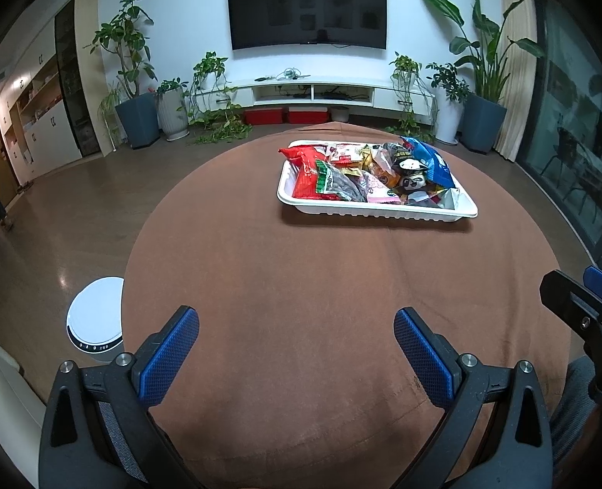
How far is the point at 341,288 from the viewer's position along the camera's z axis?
0.226m

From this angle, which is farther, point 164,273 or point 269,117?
point 269,117

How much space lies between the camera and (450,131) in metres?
1.659

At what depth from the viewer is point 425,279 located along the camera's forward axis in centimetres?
22.9

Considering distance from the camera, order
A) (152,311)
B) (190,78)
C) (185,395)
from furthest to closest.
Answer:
(190,78) → (152,311) → (185,395)

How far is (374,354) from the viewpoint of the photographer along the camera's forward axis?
0.177m

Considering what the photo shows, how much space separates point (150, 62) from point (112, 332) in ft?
8.103

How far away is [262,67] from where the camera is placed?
5.548ft

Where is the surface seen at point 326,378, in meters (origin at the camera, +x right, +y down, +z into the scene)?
(0.020, 0.105, 0.165)

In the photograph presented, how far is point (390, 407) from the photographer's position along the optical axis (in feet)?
0.468

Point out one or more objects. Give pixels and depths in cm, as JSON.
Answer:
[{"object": "white tray", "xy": [375, 210], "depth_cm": 28.2}, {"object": "red bag", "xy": [304, 169], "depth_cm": 30.6}, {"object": "round brown-clothed table", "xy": [303, 287], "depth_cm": 22.9}, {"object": "blue bag", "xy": [431, 164], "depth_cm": 27.3}, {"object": "white round bin", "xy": [96, 316], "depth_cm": 35.8}]

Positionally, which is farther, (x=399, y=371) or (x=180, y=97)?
(x=180, y=97)

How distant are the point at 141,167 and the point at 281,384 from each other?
2.105m

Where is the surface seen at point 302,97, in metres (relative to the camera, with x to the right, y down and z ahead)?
(0.020, -1.263, 1.778)

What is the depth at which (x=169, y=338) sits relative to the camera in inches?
3.00

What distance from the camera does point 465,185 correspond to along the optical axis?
1.222ft

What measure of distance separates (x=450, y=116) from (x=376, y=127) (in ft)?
2.327

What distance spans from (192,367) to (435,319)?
22.5 centimetres
